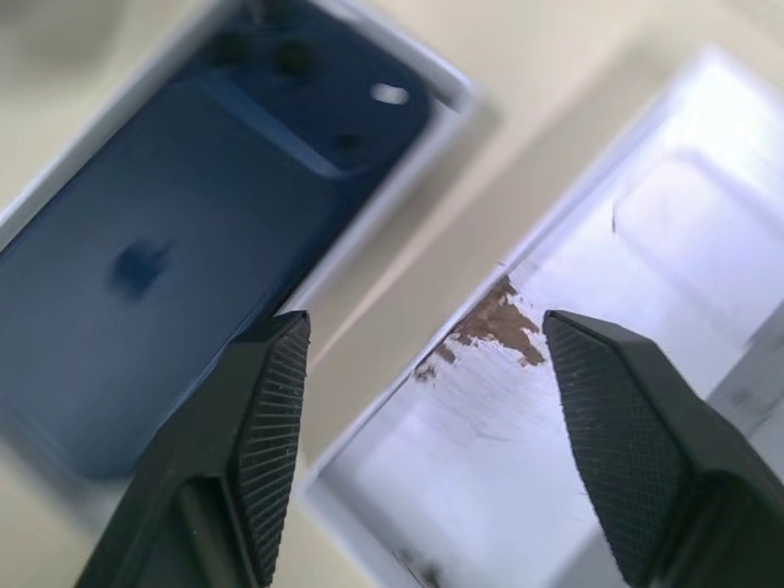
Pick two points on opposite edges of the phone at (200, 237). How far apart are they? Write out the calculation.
Physical size ≈ 7.8 cm
Edge pixels: (102, 148), (277, 307)
Apparent size = √((277 - 102)² + (307 - 148)²) = 236 px
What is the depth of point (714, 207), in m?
0.17
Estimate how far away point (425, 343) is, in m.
0.17
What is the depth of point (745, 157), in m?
0.17
